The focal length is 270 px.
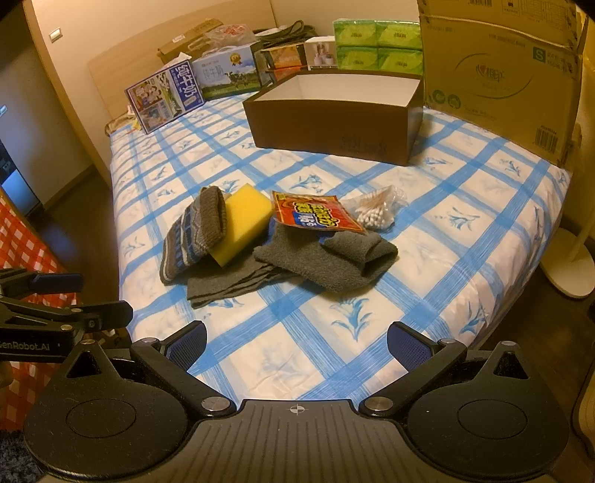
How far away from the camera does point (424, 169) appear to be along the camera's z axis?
1.461 feet

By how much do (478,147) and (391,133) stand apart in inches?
8.82

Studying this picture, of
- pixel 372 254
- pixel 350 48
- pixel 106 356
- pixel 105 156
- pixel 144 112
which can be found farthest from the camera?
pixel 105 156

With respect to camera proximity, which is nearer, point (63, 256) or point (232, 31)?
point (232, 31)

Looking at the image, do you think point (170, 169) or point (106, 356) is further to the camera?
point (170, 169)

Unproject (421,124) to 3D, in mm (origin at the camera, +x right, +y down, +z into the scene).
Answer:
(294, -313, 556)

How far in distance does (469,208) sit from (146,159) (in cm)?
85.0

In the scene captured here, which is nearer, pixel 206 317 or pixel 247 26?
pixel 206 317

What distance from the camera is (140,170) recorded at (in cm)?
68.8

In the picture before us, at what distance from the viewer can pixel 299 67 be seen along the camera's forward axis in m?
0.834

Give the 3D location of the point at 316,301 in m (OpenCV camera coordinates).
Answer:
(0.023, 0.053, 0.322)

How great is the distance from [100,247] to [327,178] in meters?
1.770

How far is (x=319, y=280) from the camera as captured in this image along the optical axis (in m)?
0.301

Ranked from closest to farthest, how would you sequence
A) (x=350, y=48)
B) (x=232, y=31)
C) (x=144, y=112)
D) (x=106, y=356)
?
(x=106, y=356) → (x=350, y=48) → (x=144, y=112) → (x=232, y=31)

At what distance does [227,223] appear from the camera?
1.177ft

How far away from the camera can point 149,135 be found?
2.988 feet

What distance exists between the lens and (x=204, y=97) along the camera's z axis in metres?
1.008

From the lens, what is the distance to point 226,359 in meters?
0.295

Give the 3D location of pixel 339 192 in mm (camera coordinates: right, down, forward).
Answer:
(69, -105, 443)

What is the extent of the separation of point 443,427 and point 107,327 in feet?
0.624

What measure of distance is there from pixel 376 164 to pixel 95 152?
187.1 cm

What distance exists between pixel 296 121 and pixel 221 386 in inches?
18.53

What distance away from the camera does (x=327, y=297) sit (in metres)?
0.324
